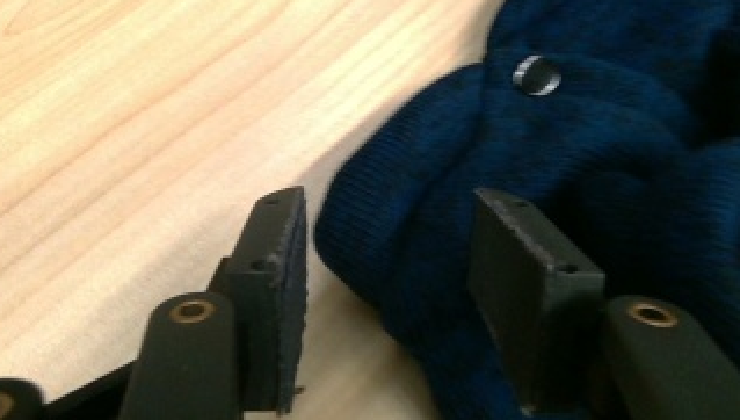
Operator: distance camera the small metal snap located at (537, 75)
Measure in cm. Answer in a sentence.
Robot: In this image, the depth of the small metal snap located at (537, 75) is roughly 14.5 centimeters.
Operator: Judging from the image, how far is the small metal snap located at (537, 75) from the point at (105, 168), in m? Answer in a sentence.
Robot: A straight line from the small metal snap located at (537, 75) to the point at (105, 168) would be 0.128 meters long.
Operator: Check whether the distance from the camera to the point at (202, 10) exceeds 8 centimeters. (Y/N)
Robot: Y.
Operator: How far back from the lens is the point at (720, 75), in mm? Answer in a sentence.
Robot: The z-distance from the camera to the point at (720, 75) is 155 millimeters.
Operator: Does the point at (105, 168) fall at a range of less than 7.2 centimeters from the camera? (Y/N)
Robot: N.
